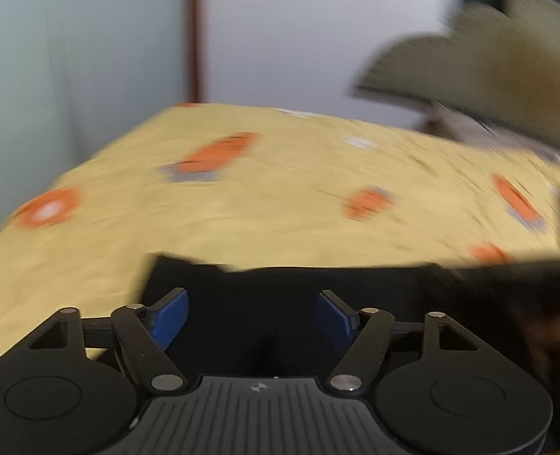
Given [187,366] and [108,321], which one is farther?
[187,366]

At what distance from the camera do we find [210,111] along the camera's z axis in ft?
2.225

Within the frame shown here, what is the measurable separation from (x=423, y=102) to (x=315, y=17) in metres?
0.623

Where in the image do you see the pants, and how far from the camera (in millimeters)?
(282, 296), 274 millimeters

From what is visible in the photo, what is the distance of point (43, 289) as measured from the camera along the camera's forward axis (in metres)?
0.237

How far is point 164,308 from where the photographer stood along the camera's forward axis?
109mm

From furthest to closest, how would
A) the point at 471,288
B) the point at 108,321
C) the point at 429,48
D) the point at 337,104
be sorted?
the point at 337,104 → the point at 429,48 → the point at 471,288 → the point at 108,321

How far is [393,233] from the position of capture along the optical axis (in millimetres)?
371

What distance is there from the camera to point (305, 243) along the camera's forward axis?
34.0cm

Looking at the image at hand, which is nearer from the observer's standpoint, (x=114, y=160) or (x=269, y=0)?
(x=114, y=160)

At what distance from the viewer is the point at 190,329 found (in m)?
0.238

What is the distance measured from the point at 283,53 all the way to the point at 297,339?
137.5 cm

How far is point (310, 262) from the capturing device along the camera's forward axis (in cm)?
31.6

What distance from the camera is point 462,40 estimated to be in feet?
3.269

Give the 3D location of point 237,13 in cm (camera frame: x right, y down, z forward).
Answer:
(-18.4, -102.3, 120.0)

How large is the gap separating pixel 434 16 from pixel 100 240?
1494 mm

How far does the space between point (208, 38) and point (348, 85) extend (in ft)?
2.396

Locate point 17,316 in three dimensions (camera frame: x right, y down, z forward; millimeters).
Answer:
(-251, 88, 205)
